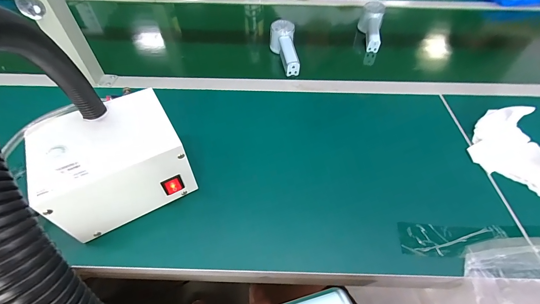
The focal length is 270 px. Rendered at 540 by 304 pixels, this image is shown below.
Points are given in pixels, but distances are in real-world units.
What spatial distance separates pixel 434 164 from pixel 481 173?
0.217ft

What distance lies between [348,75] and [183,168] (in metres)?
1.301

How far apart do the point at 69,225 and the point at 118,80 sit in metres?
0.366

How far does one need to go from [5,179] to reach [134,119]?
25.4 cm

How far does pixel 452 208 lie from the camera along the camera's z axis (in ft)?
1.365

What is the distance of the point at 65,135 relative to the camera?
0.314m

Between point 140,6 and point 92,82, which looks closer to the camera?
point 92,82

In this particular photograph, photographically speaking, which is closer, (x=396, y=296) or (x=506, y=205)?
(x=506, y=205)

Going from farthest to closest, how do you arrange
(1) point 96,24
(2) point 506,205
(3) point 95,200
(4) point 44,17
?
(1) point 96,24 > (4) point 44,17 > (2) point 506,205 > (3) point 95,200

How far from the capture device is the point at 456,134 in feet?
1.538

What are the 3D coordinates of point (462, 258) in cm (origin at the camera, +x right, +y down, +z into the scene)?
(24.1, 13.2, 33.2)

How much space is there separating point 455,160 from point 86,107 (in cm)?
53.3

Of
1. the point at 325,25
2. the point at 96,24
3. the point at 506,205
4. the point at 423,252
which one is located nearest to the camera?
the point at 423,252

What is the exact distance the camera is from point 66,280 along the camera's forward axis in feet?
0.350

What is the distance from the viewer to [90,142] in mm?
314

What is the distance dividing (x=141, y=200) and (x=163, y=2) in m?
0.762

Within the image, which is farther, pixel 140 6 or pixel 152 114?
pixel 140 6

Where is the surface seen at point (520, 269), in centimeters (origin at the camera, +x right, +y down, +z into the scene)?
(29.8, 14.0, 31.7)

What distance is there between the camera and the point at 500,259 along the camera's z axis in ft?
1.073

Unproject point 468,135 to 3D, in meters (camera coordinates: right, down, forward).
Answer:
(0.350, -0.030, 0.470)

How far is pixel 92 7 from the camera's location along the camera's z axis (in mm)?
973

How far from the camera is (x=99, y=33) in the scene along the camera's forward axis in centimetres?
103.6

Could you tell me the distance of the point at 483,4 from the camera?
0.892m
